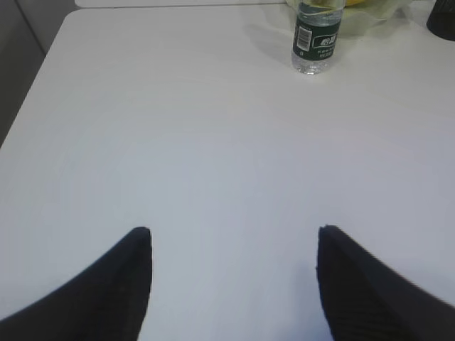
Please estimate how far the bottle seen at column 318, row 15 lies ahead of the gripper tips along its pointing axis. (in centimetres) 39.1 cm
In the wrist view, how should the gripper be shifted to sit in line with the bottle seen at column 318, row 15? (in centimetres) 11.2 cm right, 8.2 cm up
